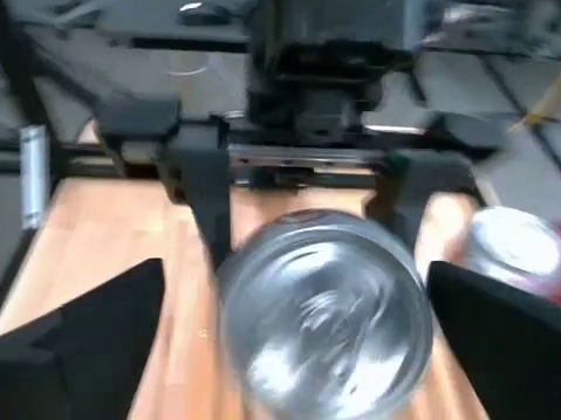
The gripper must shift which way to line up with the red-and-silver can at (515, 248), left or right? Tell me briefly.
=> For the red-and-silver can at (515, 248), it's right.
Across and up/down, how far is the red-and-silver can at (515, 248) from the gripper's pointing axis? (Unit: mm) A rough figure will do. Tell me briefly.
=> It's 155 millimeters to the right and 58 millimeters down.
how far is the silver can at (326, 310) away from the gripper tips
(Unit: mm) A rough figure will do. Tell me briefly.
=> roughly 14 millimeters
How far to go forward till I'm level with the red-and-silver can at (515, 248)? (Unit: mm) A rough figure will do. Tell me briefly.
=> I'd say 132 millimeters.
